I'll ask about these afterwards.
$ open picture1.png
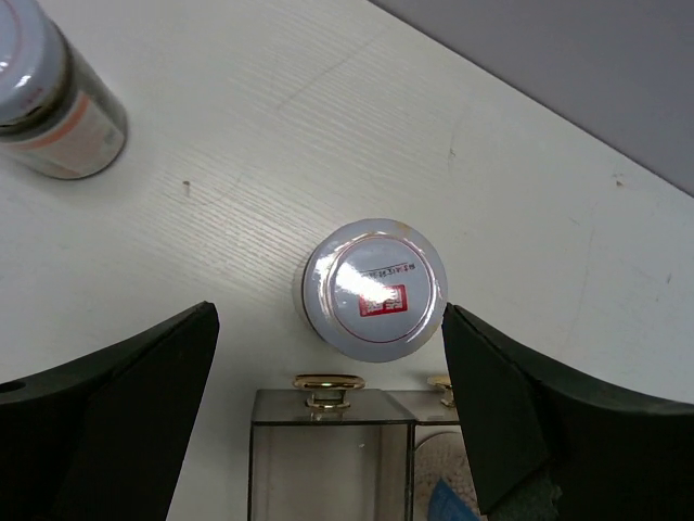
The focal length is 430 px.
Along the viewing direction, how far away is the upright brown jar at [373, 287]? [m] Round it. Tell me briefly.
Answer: Somewhere near 0.18 m.
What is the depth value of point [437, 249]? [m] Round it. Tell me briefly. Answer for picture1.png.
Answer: The camera is 0.28 m from point [437, 249].
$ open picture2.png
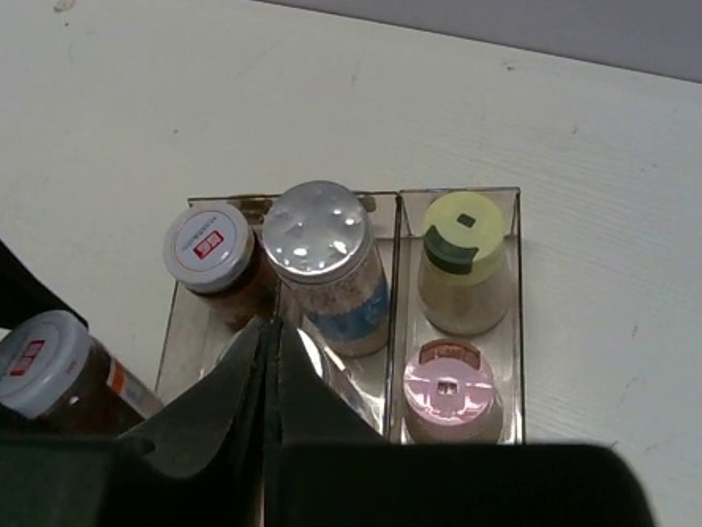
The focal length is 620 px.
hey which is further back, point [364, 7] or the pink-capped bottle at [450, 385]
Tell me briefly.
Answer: That would be point [364, 7].
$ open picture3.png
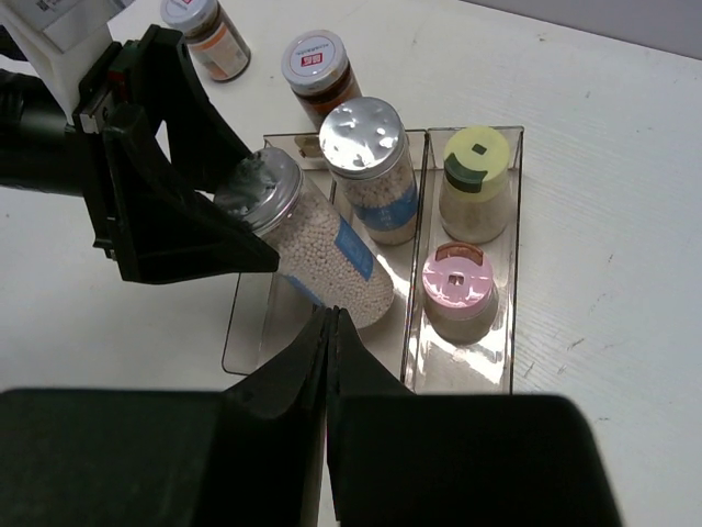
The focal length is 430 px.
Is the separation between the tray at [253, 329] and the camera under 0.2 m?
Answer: Nope.
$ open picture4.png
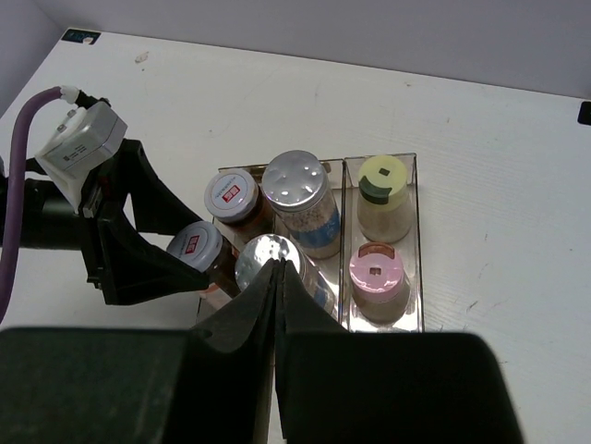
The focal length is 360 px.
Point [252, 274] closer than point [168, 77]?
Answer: Yep.
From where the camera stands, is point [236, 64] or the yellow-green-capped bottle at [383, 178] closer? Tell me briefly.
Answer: The yellow-green-capped bottle at [383, 178], I think.
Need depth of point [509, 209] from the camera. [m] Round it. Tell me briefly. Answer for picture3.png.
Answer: It's 0.37 m away.
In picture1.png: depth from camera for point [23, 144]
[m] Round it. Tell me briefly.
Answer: Close to 0.19 m.
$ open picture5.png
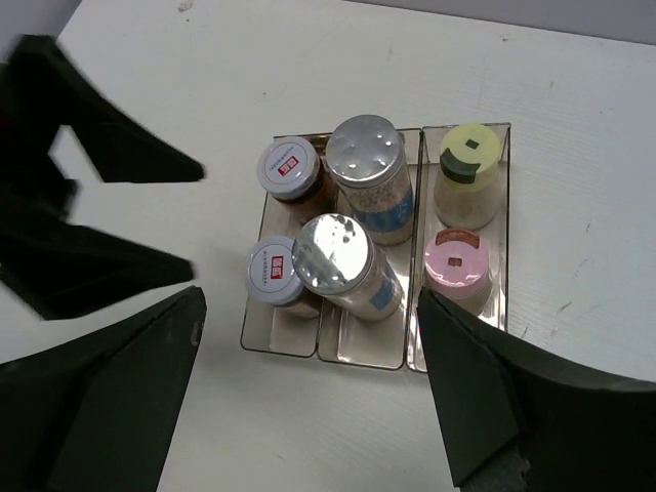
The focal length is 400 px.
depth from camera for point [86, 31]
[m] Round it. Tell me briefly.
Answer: It's 0.72 m away.
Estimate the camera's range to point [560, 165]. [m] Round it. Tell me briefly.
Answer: That's 0.40 m.
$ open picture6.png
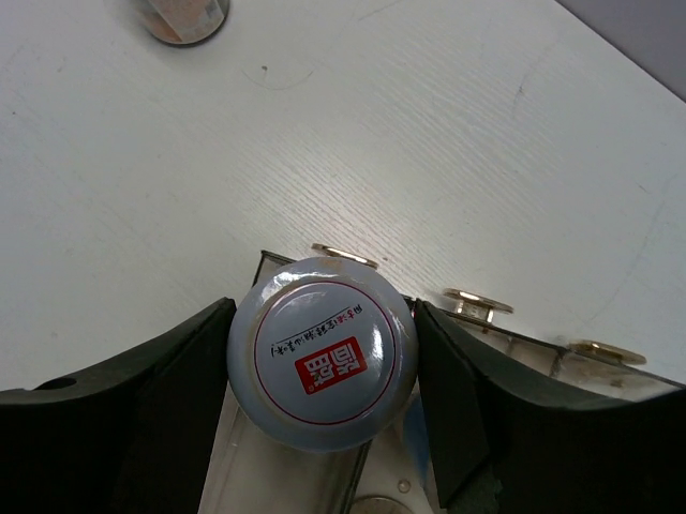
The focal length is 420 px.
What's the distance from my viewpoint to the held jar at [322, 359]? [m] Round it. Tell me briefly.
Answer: 0.13 m, roughly.
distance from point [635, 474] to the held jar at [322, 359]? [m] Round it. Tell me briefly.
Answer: Looks like 0.09 m.
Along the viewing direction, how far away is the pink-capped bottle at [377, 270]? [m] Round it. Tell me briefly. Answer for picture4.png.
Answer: It's 0.31 m away.
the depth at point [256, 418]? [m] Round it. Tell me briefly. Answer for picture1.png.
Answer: Estimated at 0.20 m.
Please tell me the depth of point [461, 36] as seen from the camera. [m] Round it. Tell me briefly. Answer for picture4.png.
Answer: 0.43 m from the camera.
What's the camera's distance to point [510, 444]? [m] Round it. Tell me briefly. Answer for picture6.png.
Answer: I'd estimate 0.07 m.
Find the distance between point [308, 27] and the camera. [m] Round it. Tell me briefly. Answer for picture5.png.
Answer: Point [308, 27] sits about 0.56 m away.
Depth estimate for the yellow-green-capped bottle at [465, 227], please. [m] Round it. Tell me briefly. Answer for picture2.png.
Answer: Around 0.36 m.
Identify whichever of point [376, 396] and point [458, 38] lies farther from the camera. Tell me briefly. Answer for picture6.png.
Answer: Point [458, 38] is further away.
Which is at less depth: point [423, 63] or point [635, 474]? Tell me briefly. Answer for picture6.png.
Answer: Should be point [635, 474].
